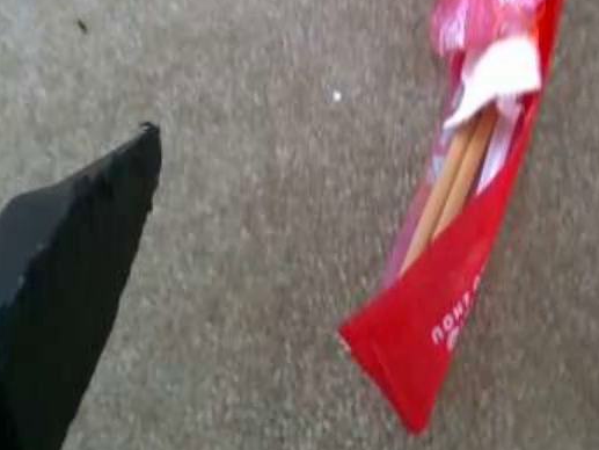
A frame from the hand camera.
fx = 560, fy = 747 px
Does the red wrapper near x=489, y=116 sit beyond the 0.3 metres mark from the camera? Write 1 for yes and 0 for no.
0
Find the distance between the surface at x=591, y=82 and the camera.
0.243 metres
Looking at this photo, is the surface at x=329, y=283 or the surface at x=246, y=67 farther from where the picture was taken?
the surface at x=246, y=67
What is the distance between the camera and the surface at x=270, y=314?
0.219 metres
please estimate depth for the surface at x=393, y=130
0.244 metres
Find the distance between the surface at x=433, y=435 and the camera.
0.201 metres
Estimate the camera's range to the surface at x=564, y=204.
0.225 metres
